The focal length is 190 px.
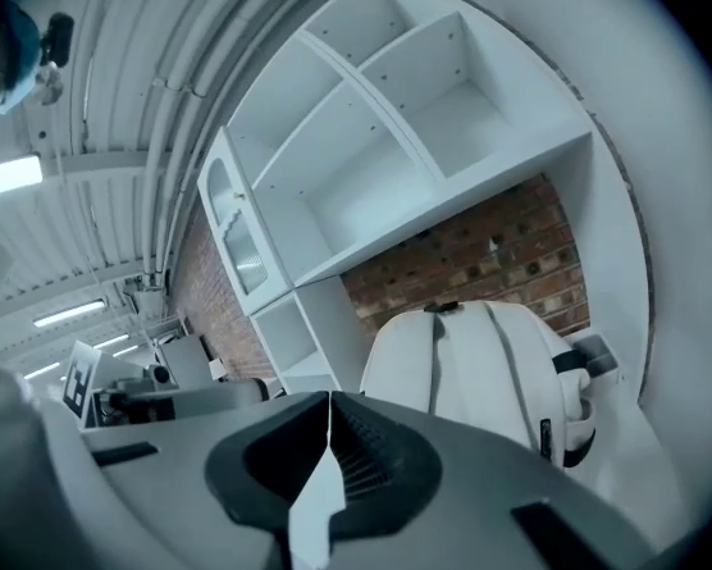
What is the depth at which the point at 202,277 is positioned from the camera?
5.076 feet

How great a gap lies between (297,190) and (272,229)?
0.20 meters

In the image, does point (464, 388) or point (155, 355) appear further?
point (155, 355)

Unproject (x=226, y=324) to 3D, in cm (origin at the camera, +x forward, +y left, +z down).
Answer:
(148.4, 115.8, 34.6)

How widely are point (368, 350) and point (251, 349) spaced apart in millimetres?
1121

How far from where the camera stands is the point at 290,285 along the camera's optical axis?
486 mm

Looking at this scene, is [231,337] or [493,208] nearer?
[493,208]

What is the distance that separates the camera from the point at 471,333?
0.27m

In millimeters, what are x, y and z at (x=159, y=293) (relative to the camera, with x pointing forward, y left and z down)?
(2345, 3321, 92)

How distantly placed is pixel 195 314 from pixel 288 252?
7.735 feet

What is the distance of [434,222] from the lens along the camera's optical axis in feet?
1.56

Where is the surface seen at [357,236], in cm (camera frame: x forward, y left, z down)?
(63.0, -0.8, -15.9)

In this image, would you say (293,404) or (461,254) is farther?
(461,254)

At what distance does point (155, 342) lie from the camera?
1.85 metres

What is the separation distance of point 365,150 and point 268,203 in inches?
13.43

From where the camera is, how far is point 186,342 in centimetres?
179.4

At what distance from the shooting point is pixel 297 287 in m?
0.50

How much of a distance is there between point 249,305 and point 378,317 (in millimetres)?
473

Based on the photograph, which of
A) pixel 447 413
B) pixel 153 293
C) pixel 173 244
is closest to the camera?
pixel 447 413

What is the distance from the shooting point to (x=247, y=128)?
21.40 inches

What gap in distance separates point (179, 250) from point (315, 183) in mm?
2338

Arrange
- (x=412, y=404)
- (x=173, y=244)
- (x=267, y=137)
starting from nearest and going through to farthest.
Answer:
(x=412, y=404), (x=267, y=137), (x=173, y=244)

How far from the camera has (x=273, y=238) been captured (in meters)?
0.50
